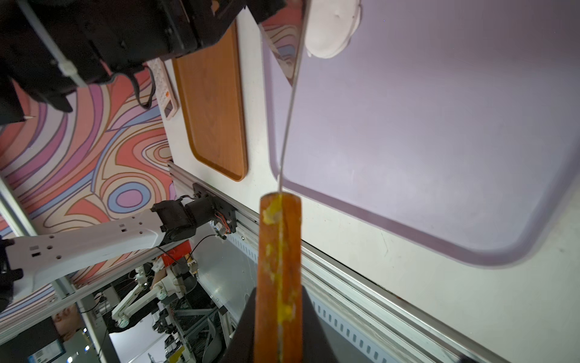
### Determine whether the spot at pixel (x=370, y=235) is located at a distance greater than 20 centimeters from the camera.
yes

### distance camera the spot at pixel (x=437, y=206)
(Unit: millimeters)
approximately 187 millimeters

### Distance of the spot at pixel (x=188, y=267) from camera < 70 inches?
yes

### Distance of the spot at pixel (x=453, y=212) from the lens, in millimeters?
approximately 180 millimeters

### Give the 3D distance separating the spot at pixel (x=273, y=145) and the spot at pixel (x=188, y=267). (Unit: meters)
approximately 0.808 meters

